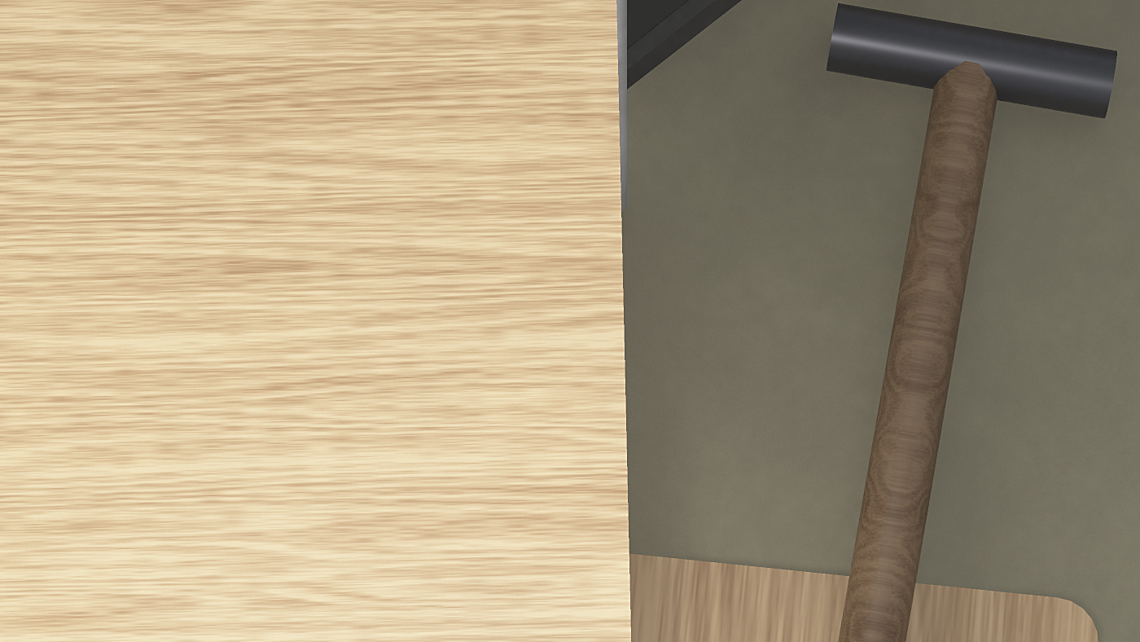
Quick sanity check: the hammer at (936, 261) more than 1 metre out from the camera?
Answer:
yes
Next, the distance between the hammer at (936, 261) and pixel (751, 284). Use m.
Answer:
0.07 metres
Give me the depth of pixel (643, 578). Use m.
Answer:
1.55 metres
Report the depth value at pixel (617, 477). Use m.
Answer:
1.22 metres
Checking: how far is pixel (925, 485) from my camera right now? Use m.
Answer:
1.54 metres
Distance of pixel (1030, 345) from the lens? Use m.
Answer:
1.57 metres
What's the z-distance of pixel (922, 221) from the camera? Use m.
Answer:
1.56 metres
